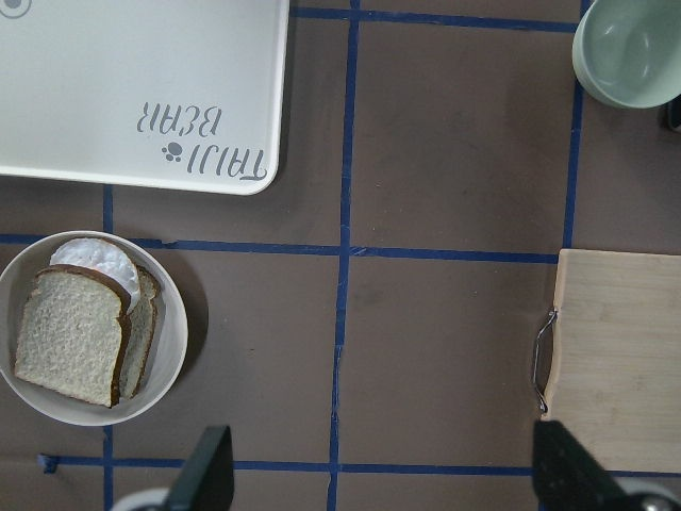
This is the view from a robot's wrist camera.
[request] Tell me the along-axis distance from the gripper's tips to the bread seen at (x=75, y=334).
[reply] The bread seen at (x=75, y=334) lies ahead of the gripper tips, along the gripper axis, by 31.6 centimetres.
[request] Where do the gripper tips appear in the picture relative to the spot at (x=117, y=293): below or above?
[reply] The gripper tips appear below the spot at (x=117, y=293) in the picture.
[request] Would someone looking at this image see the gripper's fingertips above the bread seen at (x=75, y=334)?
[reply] No.
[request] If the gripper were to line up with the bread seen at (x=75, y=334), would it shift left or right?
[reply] Relative to the end effector, the bread seen at (x=75, y=334) falls on the left.
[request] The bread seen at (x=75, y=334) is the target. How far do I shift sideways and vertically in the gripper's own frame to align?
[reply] The alignment correction needed for the bread seen at (x=75, y=334) in the end effector's frame is 27.4 centimetres left and 4.8 centimetres down.
